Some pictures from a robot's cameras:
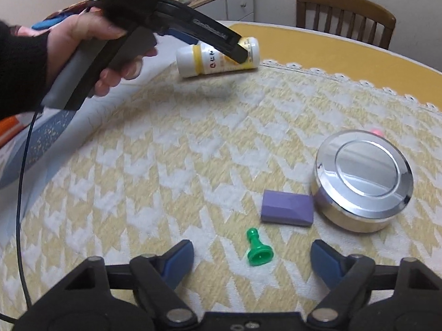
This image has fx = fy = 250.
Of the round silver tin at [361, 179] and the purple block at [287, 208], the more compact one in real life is the purple block.
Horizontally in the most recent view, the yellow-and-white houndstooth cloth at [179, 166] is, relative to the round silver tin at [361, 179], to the left.
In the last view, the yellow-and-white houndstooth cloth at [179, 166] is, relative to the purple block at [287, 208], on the left.
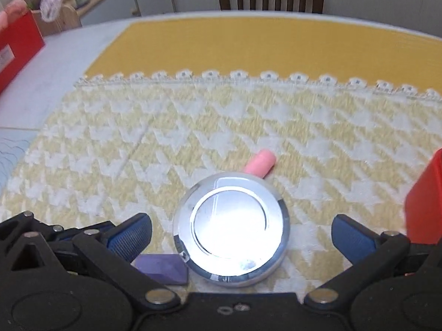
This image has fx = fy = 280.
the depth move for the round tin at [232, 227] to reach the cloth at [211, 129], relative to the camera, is farther
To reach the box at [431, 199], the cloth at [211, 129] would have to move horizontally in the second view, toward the right.
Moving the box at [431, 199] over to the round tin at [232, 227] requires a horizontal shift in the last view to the left.
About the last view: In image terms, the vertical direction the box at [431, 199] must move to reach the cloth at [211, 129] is up.
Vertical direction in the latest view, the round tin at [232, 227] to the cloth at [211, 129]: up.
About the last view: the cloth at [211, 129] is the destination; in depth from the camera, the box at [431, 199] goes farther
